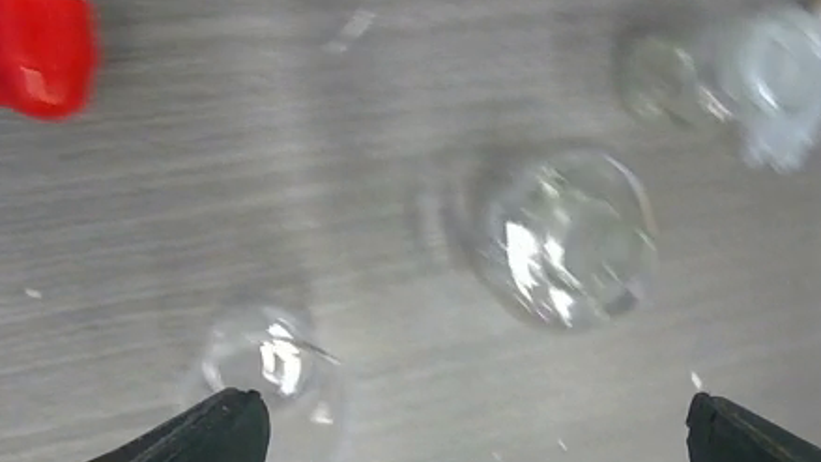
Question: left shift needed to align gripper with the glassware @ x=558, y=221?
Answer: no

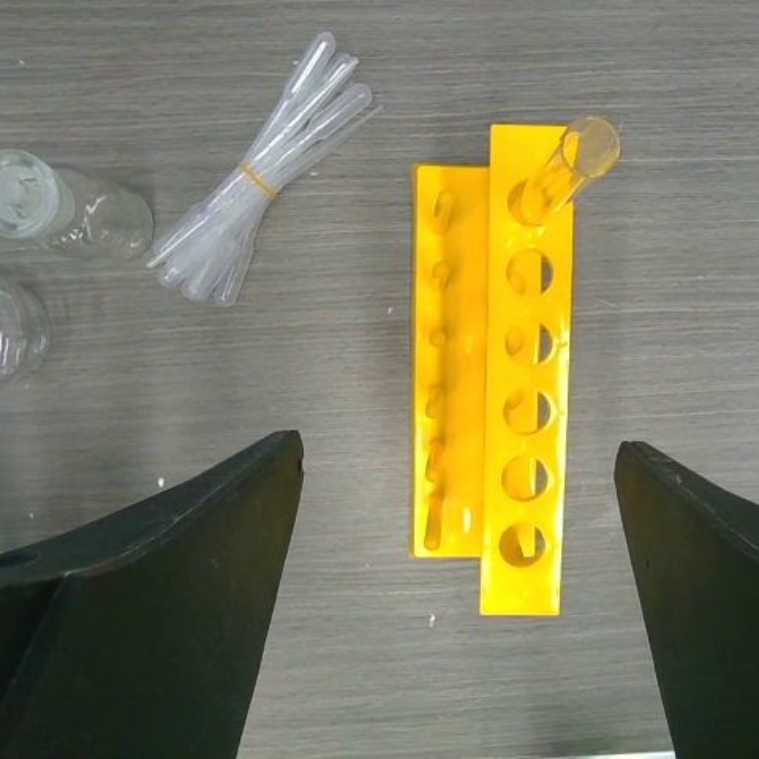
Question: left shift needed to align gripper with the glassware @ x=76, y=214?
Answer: yes

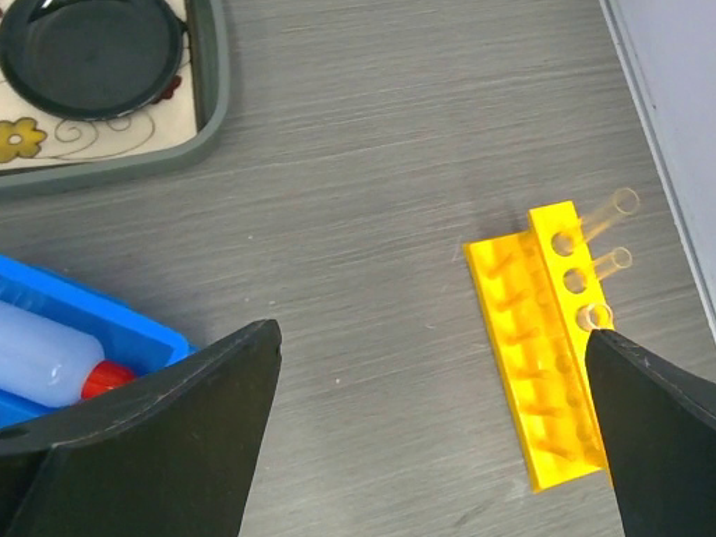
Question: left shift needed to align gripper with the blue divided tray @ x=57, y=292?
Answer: yes

